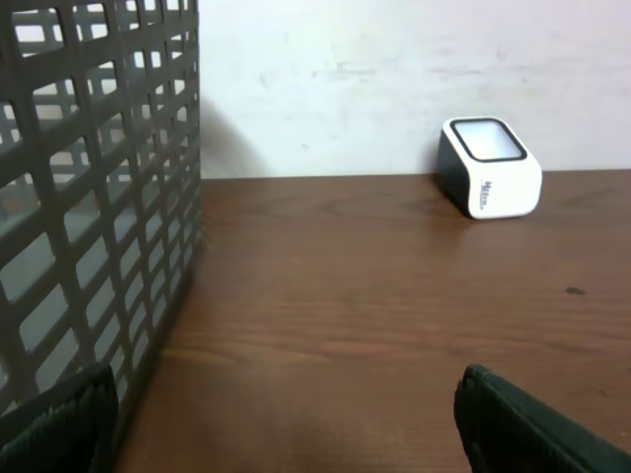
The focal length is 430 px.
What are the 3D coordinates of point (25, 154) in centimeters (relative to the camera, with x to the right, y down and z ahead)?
(-9.3, -2.6, 13.0)

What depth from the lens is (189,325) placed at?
1.152 ft

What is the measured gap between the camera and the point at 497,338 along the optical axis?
34.8cm

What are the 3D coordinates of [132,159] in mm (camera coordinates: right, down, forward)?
(-94, -39, 211)

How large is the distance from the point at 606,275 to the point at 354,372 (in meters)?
0.279

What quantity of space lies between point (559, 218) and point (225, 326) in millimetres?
409

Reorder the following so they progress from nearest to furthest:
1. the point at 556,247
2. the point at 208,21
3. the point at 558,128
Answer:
the point at 556,247 → the point at 208,21 → the point at 558,128

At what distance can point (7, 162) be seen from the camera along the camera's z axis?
0.122 meters

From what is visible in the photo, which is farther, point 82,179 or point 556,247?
point 556,247

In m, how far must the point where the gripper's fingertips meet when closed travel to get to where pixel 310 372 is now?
0.228

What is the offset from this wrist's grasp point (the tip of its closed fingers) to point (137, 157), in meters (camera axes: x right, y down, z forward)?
(-0.085, -0.075, 0.122)

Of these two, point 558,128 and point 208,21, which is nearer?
point 208,21

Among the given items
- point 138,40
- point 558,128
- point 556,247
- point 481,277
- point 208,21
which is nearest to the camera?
point 138,40

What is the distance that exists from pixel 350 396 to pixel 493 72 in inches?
18.53

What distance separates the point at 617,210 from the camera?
1.768ft

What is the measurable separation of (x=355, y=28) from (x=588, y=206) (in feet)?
1.187

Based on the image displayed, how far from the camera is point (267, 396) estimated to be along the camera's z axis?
29.4 centimetres

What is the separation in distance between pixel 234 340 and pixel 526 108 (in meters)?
0.506

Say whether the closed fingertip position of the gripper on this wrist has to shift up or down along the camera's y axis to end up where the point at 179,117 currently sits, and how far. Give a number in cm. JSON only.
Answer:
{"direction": "up", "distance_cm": 11.5}

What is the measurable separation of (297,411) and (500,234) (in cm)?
32.0

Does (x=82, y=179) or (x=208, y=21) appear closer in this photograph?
(x=82, y=179)

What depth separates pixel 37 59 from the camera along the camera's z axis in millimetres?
130

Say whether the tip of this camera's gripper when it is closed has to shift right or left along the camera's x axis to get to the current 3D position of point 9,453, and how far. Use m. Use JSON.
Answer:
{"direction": "left", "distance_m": 0.037}

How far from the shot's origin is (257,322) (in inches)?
14.04

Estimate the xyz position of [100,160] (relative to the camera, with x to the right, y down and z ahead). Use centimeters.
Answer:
(-9.4, -3.3, 17.9)

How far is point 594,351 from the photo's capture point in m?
0.338

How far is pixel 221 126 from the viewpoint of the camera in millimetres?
580
